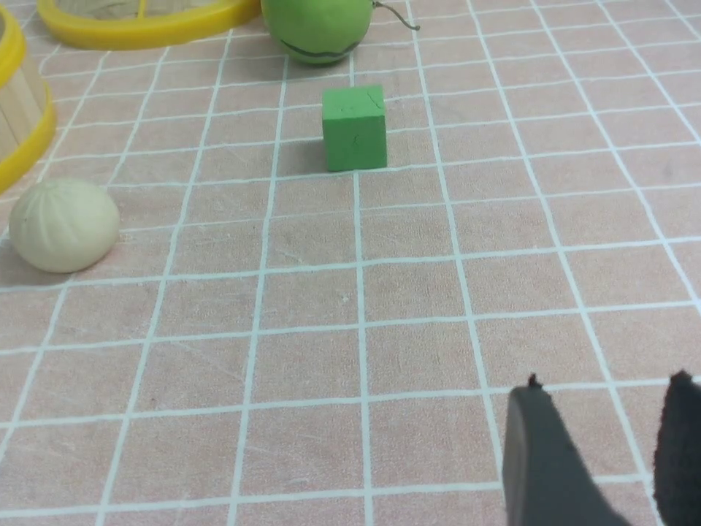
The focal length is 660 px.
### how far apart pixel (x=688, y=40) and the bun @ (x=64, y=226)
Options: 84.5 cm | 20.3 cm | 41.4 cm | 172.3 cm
41.4 cm

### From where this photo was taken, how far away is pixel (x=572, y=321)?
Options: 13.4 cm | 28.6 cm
28.6 cm

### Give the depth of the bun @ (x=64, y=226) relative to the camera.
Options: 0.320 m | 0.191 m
0.320 m

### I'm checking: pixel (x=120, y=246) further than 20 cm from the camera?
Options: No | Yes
Yes

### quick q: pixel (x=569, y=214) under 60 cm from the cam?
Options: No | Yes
Yes

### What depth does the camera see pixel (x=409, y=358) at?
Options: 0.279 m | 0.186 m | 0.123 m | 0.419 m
0.279 m

